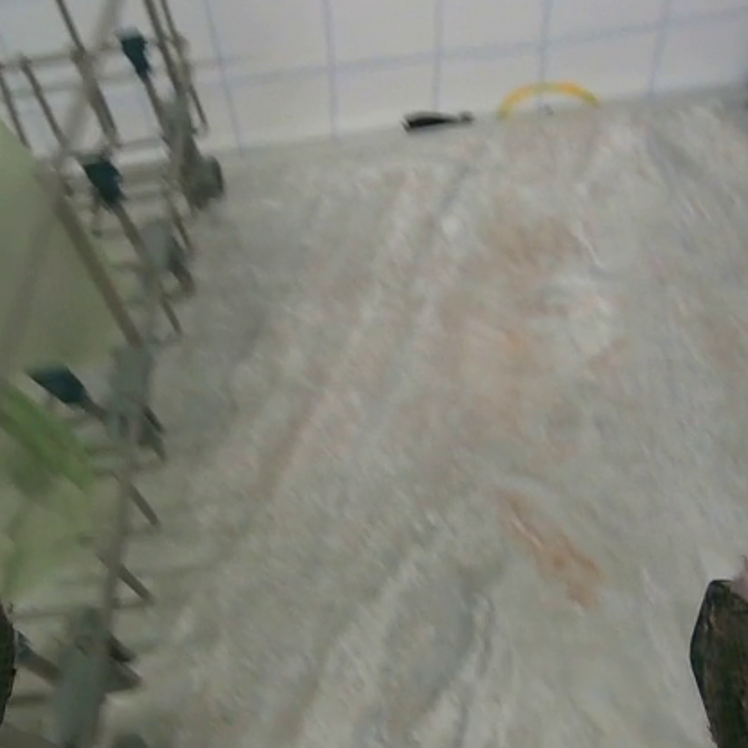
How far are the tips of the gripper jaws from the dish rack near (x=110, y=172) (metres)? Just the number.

0.236

